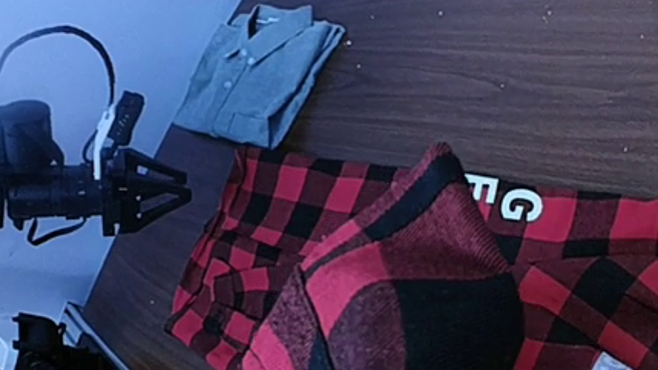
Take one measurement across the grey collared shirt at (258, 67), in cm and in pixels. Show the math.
Actual size ≈ 20.9 cm
Edge pixels: (220, 136), (291, 11)
Size in the image = √((291 - 220)² + (136 - 11)²) = 144 px
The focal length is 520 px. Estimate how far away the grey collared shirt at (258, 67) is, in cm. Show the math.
Distance = focal length × actual size / size in the image = 520 × 20.9 / 144 = 75.5 cm
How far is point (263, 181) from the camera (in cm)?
62.3
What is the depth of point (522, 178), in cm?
44.0
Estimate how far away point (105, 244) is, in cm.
87.9
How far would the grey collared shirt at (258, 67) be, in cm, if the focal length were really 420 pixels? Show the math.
Distance = focal length × actual size / size in the image = 420 × 20.9 / 144 = 61.0 cm
